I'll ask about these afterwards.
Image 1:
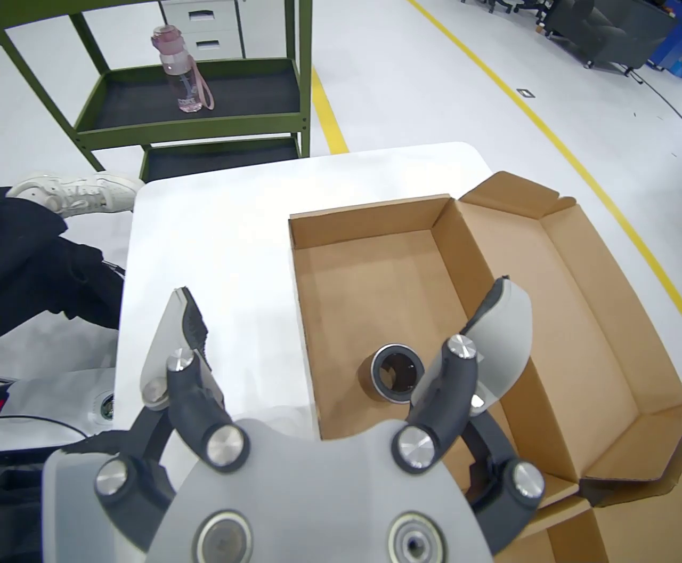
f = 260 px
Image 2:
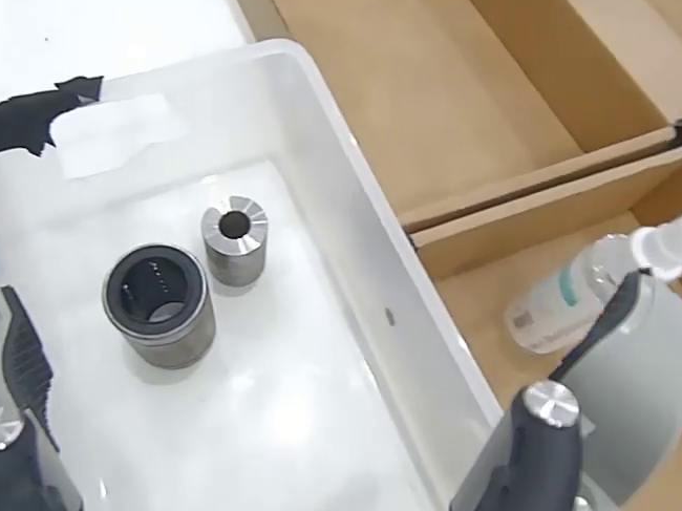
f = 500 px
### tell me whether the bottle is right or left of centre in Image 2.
right

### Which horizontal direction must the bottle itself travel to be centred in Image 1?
right

